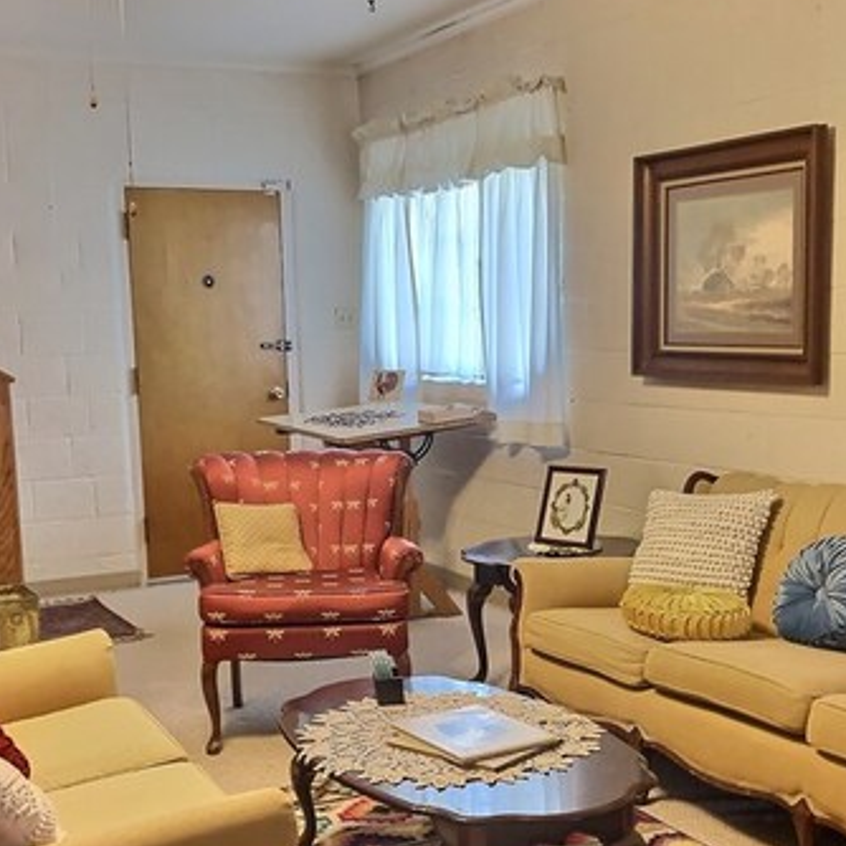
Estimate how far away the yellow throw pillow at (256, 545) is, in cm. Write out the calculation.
Endpoints: (218, 540), (303, 541)
Physical size ≈ 29.6 cm
Apparent size = sqrt((303 - 218)^2 + (541 - 540)^2) = 85 px
Focal length ≈ 1350 px
Distance from the camera = focal length * physical size / apparent size = 1350 * 29.6 / 85 = 470.1 cm
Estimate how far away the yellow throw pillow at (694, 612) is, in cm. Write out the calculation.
Endpoints: (619, 609), (752, 619)
Physical size ≈ 37.2 cm
Apparent size = sqrt((752 - 619)^2 + (619 - 609)^2) = 133 px
Distance from the camera = focal length * physical size / apparent size = 1350 * 37.2 / 133 = 377.6 cm
